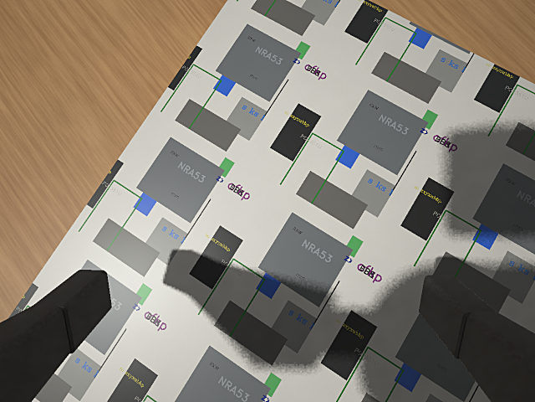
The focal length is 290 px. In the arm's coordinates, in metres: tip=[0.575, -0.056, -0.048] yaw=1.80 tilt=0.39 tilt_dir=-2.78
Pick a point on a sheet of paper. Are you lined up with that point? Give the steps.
Sheet of paper: pixel (304, 215)
Going straight down, the gripper lands at: (269, 280)
Offset right in the image: about 0.014 m
Offset up in the image: about 0.026 m
Image right, in the arm's axes = (cos(yaw), sin(yaw)) = (cos(1.80), sin(1.80)) = (-0.227, 0.974)
Image up, in the arm's axes = (-sin(yaw), cos(yaw)) = (-0.974, -0.227)
Move = offset right * image right + offset up * image up = 0.014 * (-0.227, 0.974) + 0.026 * (-0.974, -0.227) = (-0.029, 0.008) m
Goal = tip + move = (0.575, -0.056) + (-0.029, 0.008) = (0.546, -0.048) m
Length of the move = sqrt((-0.029)^2 + 0.008^2) = 0.030 m
Lined up (within 0.02 m)? 0.030 >= 0.02, so no
